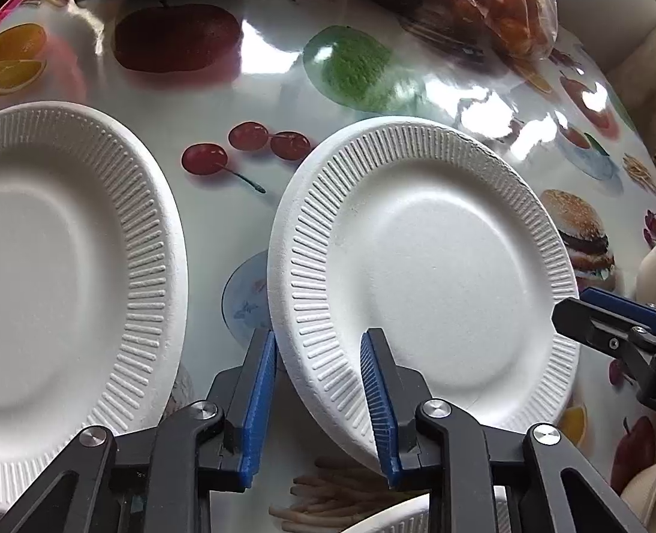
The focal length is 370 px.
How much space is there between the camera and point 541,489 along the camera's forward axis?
0.05 m

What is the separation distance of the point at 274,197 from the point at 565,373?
17.1 cm

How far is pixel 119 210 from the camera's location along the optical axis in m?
0.12

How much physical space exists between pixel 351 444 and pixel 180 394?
0.06m

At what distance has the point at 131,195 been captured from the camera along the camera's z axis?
120 millimetres

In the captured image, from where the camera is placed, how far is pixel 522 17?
0.861 ft

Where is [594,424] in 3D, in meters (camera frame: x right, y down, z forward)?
(0.168, 0.102, 0.171)

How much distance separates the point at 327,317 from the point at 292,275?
20mm

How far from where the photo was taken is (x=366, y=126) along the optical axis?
0.522 ft

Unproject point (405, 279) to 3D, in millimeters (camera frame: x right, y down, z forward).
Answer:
(34, 6, 157)

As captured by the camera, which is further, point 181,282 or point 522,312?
point 522,312

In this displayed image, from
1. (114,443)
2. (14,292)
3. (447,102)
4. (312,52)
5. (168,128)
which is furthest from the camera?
(447,102)

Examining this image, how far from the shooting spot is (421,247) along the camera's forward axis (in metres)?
0.17

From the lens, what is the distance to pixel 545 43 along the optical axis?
0.29 meters

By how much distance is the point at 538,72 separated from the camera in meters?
0.32

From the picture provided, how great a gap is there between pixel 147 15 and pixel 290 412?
0.25 m

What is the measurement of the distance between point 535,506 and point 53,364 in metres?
0.15

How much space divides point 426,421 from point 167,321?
0.08 meters

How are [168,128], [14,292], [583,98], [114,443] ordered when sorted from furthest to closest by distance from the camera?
[583,98]
[168,128]
[14,292]
[114,443]

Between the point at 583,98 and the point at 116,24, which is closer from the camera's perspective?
the point at 116,24

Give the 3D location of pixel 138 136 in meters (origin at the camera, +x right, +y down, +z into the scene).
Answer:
(-0.089, -0.060, 0.149)

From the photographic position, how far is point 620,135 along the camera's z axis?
0.33 metres

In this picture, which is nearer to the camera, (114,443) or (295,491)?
(114,443)
